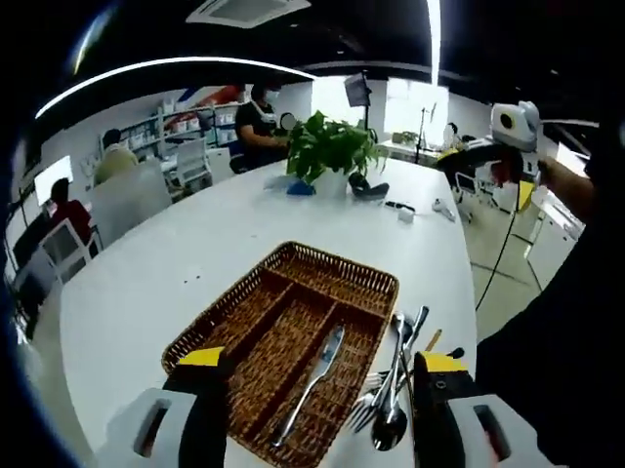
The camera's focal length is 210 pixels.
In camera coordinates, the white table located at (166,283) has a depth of 0.388 m.
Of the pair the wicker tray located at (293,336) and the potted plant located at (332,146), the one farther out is the potted plant.
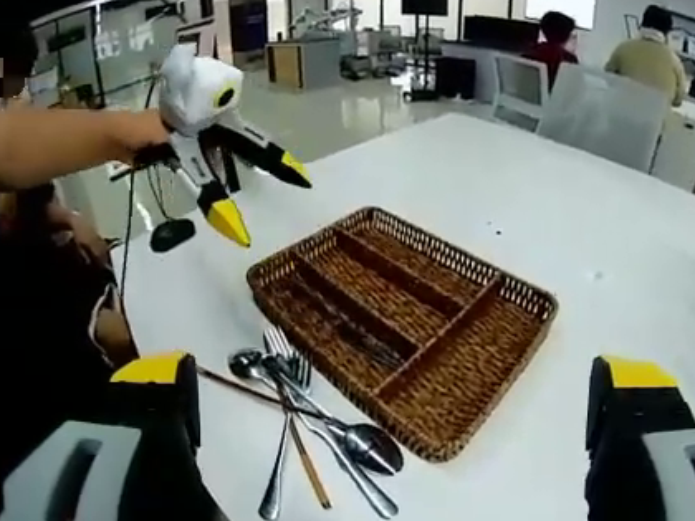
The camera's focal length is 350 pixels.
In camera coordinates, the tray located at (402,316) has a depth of 0.459 m.
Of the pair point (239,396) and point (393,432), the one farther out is point (239,396).
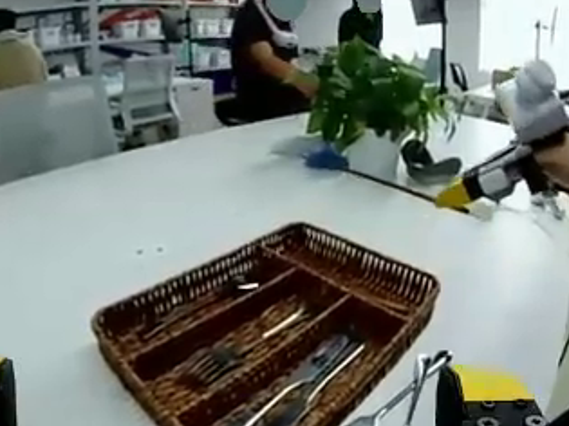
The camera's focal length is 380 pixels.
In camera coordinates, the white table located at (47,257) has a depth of 0.547 m.
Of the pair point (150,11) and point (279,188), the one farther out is point (150,11).
